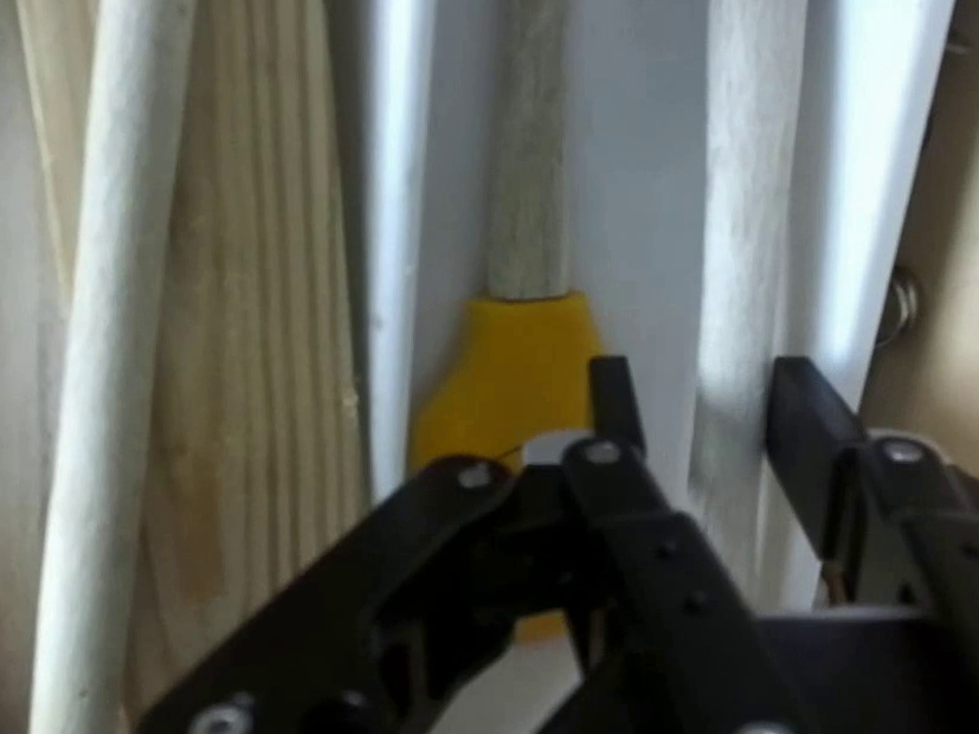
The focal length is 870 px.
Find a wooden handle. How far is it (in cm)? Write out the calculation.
Pixel: (746, 210)
Endpoints: (703, 242), (787, 246)
Apparent size = √((787 − 703)² + (246 − 242)²) = 84 px
Actual size ≈ 1.6 cm
Distance from the camera = focal length × actual size ÷ apparent size = 870 × 1.6 ÷ 84 = 16.6 cm
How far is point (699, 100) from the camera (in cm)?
18.8
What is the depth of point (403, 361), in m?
0.144
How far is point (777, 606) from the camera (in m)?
0.192
